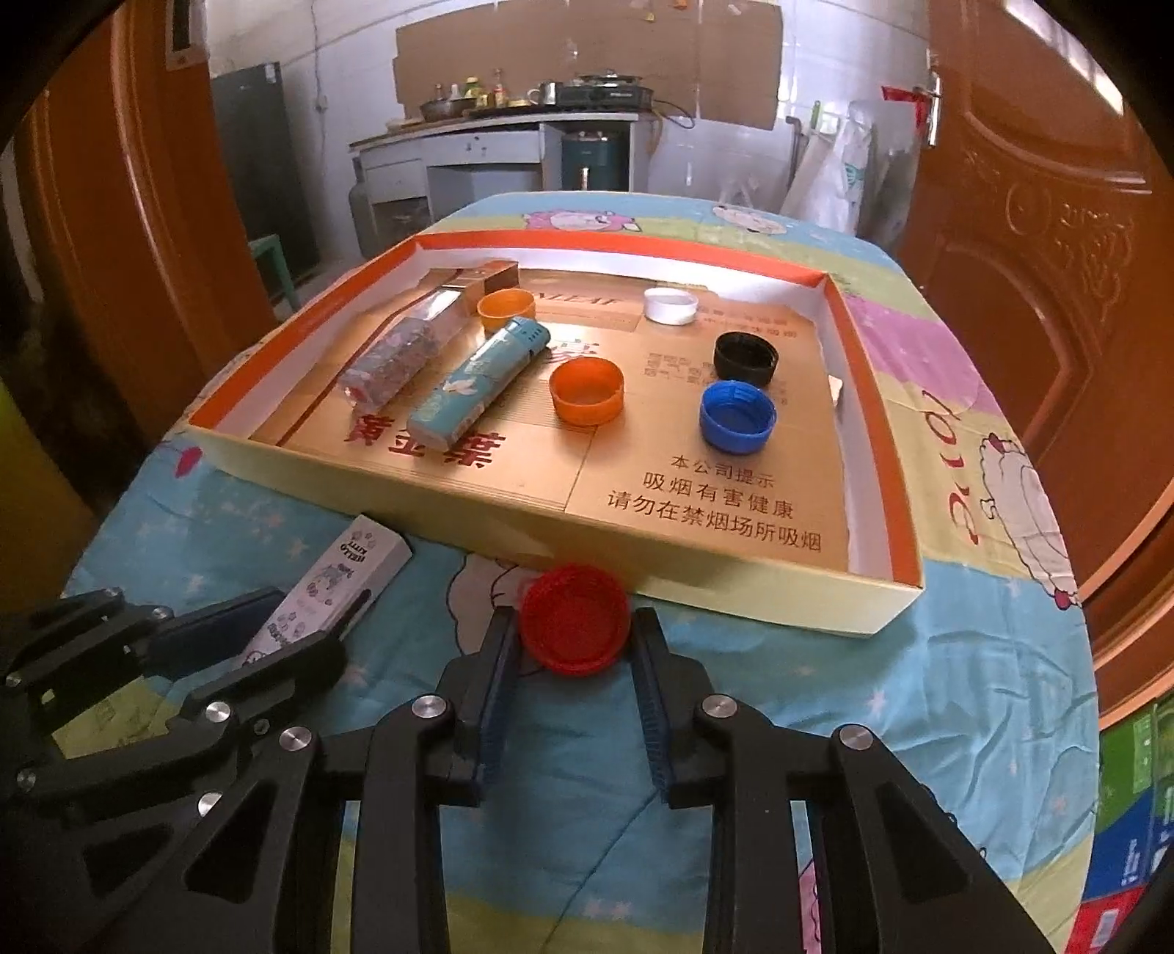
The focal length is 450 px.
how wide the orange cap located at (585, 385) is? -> The orange cap located at (585, 385) is roughly 1.2 inches across.
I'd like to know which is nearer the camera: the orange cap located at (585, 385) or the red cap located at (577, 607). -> Of the red cap located at (577, 607) and the orange cap located at (585, 385), the one nearer the lens is the red cap.
